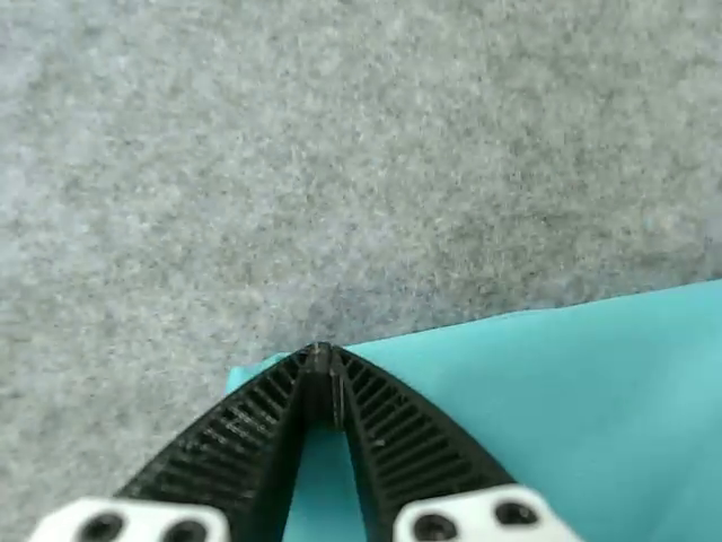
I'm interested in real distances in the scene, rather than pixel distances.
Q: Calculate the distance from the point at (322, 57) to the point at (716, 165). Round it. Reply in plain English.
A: They're about 12 cm apart.
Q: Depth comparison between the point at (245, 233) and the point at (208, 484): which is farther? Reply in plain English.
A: The farther one is the point at (245, 233).
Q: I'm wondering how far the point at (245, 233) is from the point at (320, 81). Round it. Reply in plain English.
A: About 5 cm, straight-line.
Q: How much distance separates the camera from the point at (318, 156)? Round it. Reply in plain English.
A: The point at (318, 156) sits about 14 cm away.
